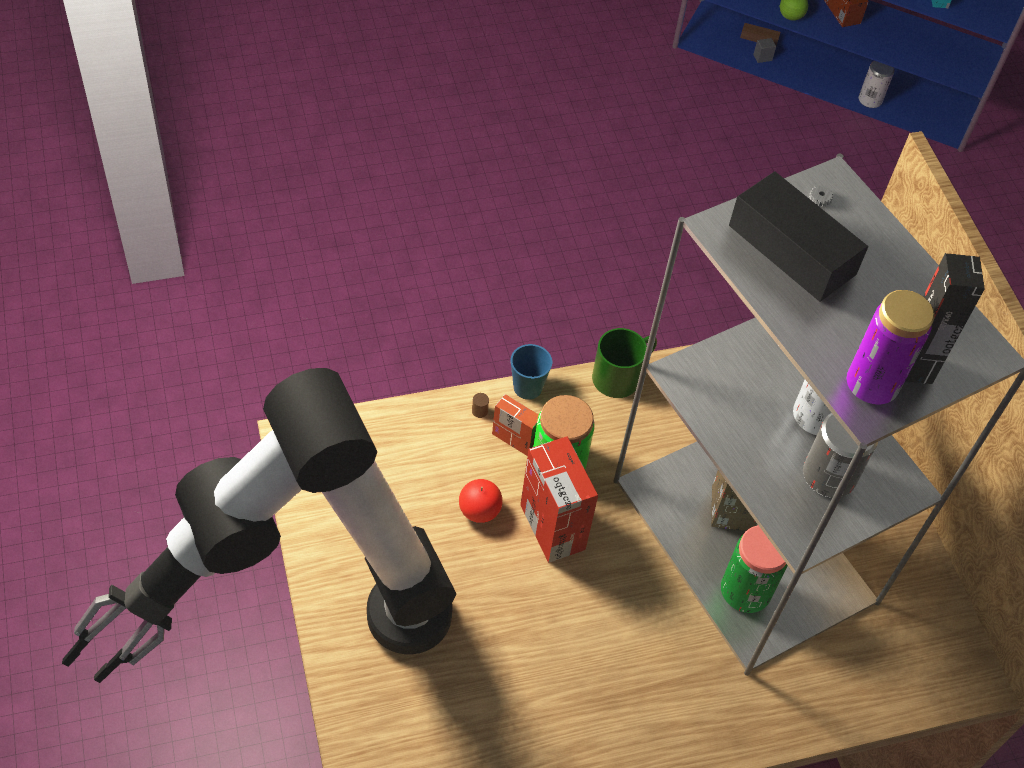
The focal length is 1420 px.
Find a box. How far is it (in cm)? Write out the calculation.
Position in the image: (797, 236)
Opposite edges: (743, 192), (849, 278)
Span in the image = √((849 − 743)² + (278 − 192)²) = 136 px
Physical span ≈ 16.3 cm
Depth = focal length × physical span ÷ span in the image = 1420 × 16.3 ÷ 136 = 170.2 cm
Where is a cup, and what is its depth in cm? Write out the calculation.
Position in the image: (530, 370)
Opposite edges: (531, 344), (531, 398)
Span in the image = 398 − 344 = 54 px
Physical span ≈ 8.8 cm
Depth = focal length × physical span ÷ span in the image = 1420 × 8.8 ÷ 54 = 231.4 cm
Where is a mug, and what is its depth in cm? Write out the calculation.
Position in the image: (619, 362)
Opposite edges: (609, 396), (626, 329)
Span in the image = √((626 − 609)² + (396 − 329)²) = 69 px
Physical span ≈ 11.4 cm
Depth = focal length × physical span ÷ span in the image = 1420 × 11.4 ÷ 69 = 234.6 cm
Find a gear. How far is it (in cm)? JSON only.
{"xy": [821, 195], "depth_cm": 178.4}
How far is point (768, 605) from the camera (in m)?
2.150
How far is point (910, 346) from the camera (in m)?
1.510
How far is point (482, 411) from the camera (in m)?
2.301
